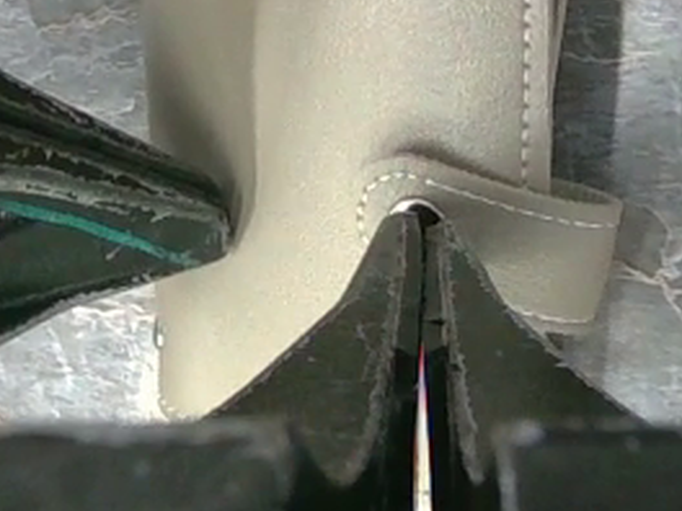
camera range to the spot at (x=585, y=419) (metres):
0.080
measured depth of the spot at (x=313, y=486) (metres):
0.041
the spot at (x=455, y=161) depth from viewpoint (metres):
0.154
